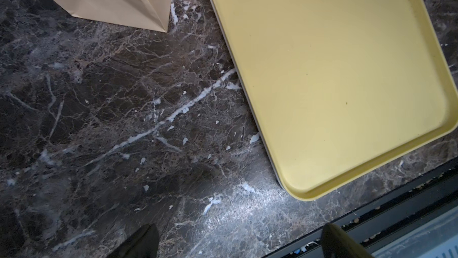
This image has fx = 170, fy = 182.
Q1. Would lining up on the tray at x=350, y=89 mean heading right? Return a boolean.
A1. True

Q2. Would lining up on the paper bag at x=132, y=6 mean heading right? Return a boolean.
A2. False

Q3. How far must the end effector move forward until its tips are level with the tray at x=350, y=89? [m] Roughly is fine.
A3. About 0.17m.

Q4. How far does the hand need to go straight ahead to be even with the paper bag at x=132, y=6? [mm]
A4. About 156mm.

